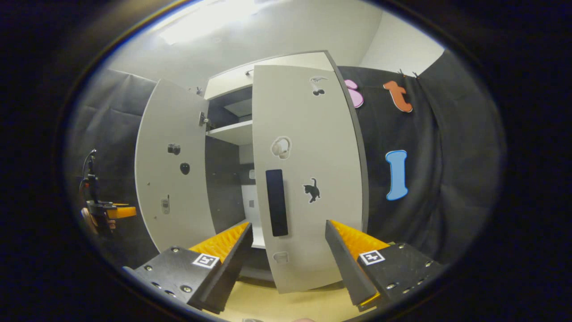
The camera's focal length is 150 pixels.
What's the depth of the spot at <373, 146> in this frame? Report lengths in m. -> I'd say 0.66 meters.
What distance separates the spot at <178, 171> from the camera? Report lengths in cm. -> Its depth is about 31 centimeters.
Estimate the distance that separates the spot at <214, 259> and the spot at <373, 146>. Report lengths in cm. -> roughly 80 centimeters
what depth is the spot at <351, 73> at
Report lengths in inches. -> About 26 inches.
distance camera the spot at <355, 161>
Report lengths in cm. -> Roughly 31 centimeters.
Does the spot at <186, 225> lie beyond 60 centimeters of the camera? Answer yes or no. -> No
